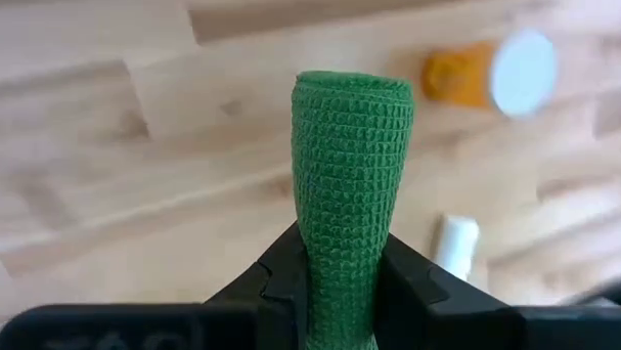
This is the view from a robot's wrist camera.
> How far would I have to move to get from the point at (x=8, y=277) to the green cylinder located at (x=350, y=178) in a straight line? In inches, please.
8.9
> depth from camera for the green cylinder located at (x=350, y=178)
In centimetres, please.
7.5
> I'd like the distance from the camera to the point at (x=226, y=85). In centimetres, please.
19.9
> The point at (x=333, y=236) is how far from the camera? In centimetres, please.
7.9
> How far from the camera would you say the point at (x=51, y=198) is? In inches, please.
7.3
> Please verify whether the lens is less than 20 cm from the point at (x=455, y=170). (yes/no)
No
